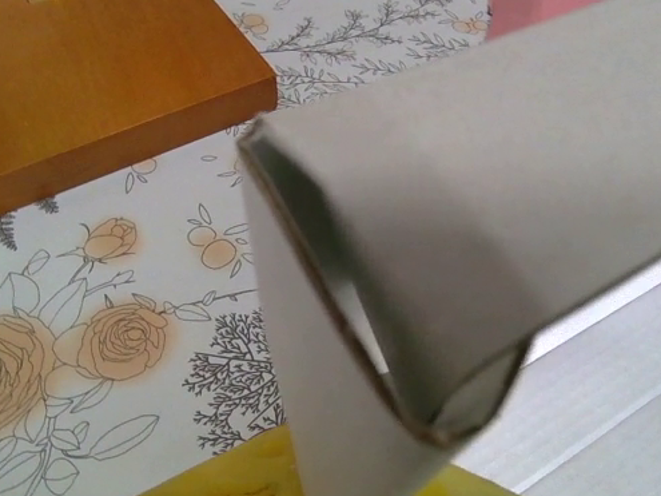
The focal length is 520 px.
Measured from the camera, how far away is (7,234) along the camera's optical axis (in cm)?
18.1

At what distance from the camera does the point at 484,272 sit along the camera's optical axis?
45 mm

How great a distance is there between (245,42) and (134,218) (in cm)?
9.0

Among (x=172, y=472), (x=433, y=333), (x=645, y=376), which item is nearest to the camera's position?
(x=433, y=333)

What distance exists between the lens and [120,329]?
0.17 m

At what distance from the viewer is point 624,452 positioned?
15.6 centimetres

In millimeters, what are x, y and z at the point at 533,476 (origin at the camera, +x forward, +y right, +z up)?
(150, 59, -66)

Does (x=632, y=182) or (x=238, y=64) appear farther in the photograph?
(x=238, y=64)

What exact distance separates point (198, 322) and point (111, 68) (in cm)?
11.2

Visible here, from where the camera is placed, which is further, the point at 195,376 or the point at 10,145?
the point at 10,145

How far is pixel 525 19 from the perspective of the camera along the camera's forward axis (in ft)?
0.80

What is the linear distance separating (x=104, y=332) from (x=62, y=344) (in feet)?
0.04

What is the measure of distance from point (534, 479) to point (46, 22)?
25.3cm

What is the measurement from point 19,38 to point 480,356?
0.790 ft

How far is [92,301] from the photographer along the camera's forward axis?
0.17 metres

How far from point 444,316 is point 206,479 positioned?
0.05 meters

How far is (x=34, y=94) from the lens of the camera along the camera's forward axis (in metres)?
0.20

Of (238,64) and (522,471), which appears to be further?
(238,64)

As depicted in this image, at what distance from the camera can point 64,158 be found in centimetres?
18.3

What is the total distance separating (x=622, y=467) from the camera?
0.502ft

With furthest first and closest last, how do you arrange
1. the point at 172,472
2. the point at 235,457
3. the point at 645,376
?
the point at 645,376 > the point at 172,472 > the point at 235,457

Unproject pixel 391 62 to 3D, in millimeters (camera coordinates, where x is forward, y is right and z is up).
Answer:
(248, 29, 87)

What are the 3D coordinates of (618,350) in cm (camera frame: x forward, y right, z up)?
(17.4, 9.6, -3.4)
